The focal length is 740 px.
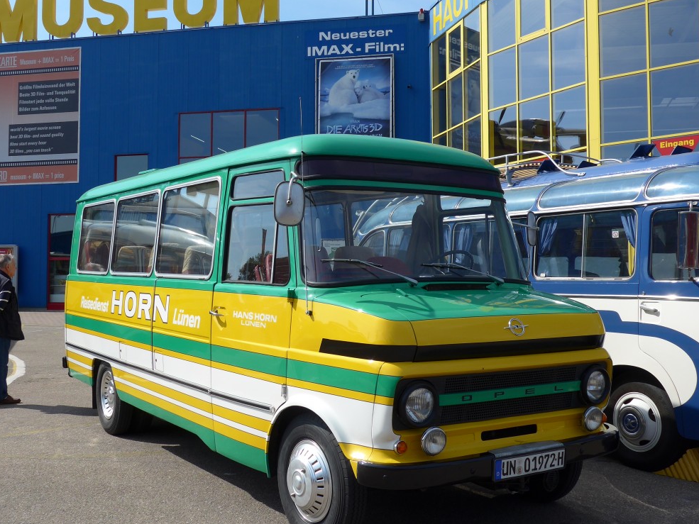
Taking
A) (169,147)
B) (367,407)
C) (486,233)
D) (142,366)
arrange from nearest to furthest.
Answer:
(367,407) → (486,233) → (142,366) → (169,147)

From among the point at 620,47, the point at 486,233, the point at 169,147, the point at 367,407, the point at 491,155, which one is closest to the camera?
the point at 367,407

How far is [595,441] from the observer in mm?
4670

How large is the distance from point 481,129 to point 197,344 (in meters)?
16.2

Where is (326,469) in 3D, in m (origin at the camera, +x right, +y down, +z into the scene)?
(-0.13, 1.21, 4.34)

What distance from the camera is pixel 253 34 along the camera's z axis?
26623 mm

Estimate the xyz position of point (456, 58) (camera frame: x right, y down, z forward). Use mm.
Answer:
(3211, -6100, 22218)

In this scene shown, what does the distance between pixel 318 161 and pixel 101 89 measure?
84.8 feet

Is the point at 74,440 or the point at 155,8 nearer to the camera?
the point at 74,440

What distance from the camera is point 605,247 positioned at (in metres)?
6.96

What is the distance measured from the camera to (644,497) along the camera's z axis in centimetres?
566

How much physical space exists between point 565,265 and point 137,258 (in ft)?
13.9

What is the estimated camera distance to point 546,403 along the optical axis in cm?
460

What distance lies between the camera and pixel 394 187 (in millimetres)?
5001

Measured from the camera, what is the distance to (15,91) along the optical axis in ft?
95.5

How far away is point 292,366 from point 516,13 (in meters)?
16.9

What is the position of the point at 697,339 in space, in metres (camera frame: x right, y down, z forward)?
(2.77, 0.62, 5.86)

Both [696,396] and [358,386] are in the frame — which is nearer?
[358,386]

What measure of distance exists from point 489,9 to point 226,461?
54.9ft

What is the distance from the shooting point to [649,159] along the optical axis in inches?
286

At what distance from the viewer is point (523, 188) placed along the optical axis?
8379 mm

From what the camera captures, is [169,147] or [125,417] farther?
[169,147]

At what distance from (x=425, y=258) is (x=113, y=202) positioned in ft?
14.1
